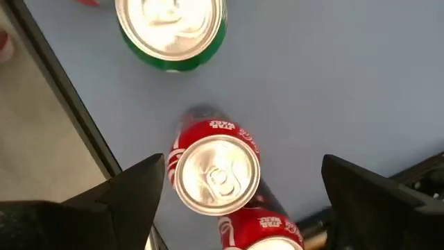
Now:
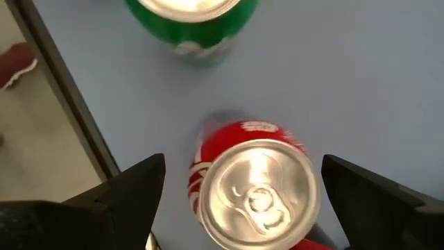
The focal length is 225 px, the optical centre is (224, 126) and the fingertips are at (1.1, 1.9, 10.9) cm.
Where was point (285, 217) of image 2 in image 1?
[235, 188]
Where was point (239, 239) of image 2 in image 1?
[204, 203]
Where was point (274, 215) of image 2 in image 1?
[227, 187]
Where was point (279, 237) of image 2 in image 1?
[232, 203]
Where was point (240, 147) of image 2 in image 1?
[206, 139]
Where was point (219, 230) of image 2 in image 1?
[189, 197]
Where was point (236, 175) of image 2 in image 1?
[202, 159]
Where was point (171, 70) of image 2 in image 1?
[156, 74]
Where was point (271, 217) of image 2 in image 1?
[225, 189]
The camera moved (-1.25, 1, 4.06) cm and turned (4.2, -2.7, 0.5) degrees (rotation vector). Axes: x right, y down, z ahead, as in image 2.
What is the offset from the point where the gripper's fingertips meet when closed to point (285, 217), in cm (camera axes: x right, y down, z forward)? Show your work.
Same point in image 1: (235, 188)
Lens distortion: small
Without the rotation = (235, 188) rotated by (-4.2, 2.7, -0.5) degrees = (247, 206)
Shift in x = 247 - 285 = -38 px
Pixels from centre = 247 - 224 = 23 px
Depth = (focal length * move right - pixels from centre * move ahead) / shift = (225 * (-1.25) - 23 * 4.06) / (-38) = (-281.25 - 93.38) / (-38) = -374.63 / (-38) = 9.9 cm
Right of the camera = (x - centre x) * depth / focal length = (285 - 224) * 9.9 / 225 = 2.7 cm
Down from the camera = (y - centre y) * depth / focal length = (217 - 126) * 9.9 / 225 = 4.0 cm
From the fingertips = (right, down, depth) - fingertips = (2.7, 4.0, 9.9) - (1.1, 1.9, 10.9) = (1.6, 2.1, -1.0) cm
Between the fingers? maybe
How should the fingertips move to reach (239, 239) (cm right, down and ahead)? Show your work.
Same point in image 1: (204, 203)
Lens distortion: small
Without the rotation = (204, 203) rotated by (-4.2, 2.7, -0.5) degrees = (215, 222)
Shift in x = 215 - 239 = -24 px
Pixels from centre = 215 - 224 = -9 px
Depth = (focal length * move right - pixels from centre * move ahead) / shift = (225 * (-1.25) - (-9) * 4.06) / (-24) = (-281.25 - (-36.54)) / (-24) = -244.71 / (-24) = 10.2 cm
Right of the camera = (x - centre x) * depth / focal length = (239 - 224) * 10.2 / 225 = 0.7 cm
Down from the camera = (y - centre y) * depth / focal length = (239 - 126) * 10.2 / 225 = 5.1 cm
From the fingertips = (right, down, depth) - fingertips = (0.7, 5.1, 10.2) - (1.1, 1.9, 10.9) = (-0.4, 3.2, -0.7) cm
Between the fingers? no
